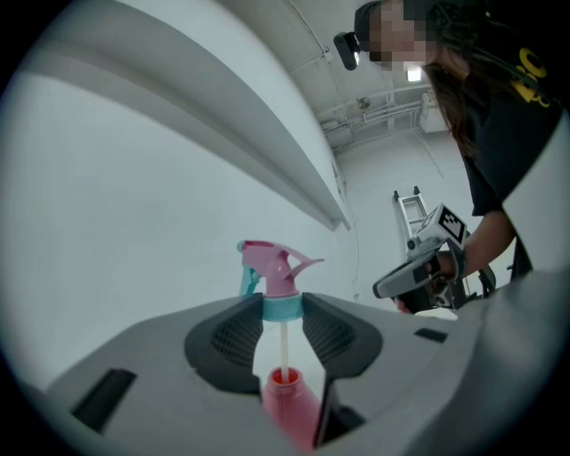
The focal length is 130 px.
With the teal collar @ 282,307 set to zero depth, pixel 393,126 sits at 5.1 ft.
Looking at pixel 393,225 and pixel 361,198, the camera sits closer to pixel 393,225.
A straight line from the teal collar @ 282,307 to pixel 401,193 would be 8.2 ft long.
